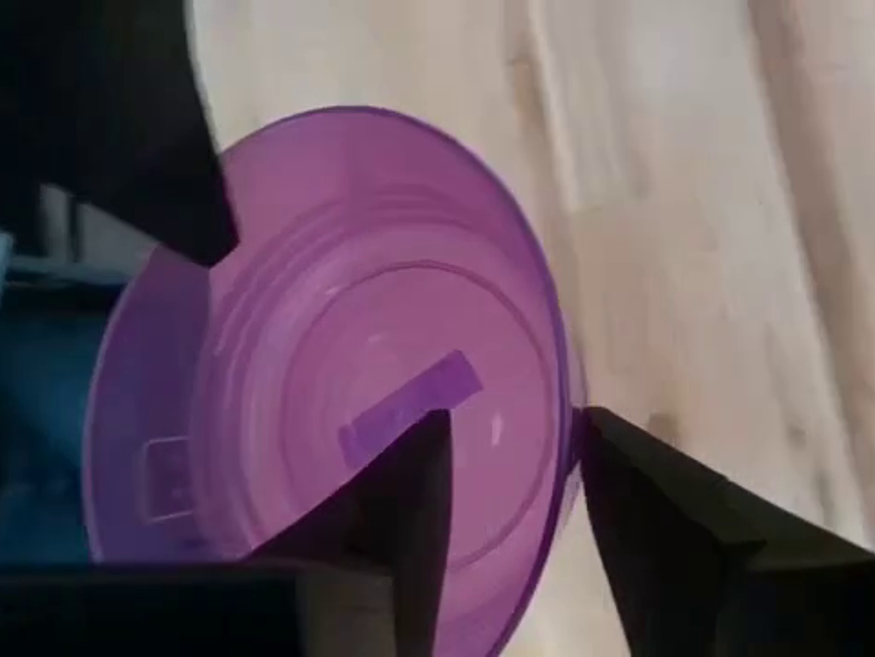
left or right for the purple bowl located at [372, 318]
left
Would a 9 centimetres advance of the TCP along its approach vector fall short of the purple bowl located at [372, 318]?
no
